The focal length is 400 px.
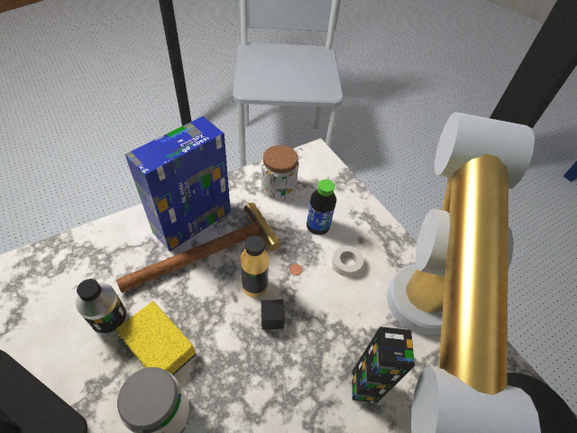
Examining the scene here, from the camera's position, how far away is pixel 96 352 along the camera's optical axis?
63.1 centimetres

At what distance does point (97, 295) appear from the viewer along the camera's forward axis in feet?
1.893

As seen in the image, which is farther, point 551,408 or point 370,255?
point 370,255

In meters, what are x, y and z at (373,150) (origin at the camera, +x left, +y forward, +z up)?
(-0.448, 2.078, 0.348)

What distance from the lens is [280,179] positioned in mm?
794

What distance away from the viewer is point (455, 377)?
0.439m

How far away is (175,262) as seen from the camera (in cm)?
71.4

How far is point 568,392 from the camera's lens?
1376mm

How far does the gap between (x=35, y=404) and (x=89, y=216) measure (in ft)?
4.133

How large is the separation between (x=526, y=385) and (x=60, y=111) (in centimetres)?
232.3

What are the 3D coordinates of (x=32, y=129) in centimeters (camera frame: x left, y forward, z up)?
(129.8, 200.8, 44.2)

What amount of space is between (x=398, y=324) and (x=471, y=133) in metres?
0.343

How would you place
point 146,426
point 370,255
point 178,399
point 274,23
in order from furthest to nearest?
1. point 274,23
2. point 370,255
3. point 178,399
4. point 146,426

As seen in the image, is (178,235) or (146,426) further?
(178,235)

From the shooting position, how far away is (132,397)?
0.487 metres

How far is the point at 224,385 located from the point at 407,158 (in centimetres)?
171.0

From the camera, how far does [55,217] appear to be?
5.530 ft
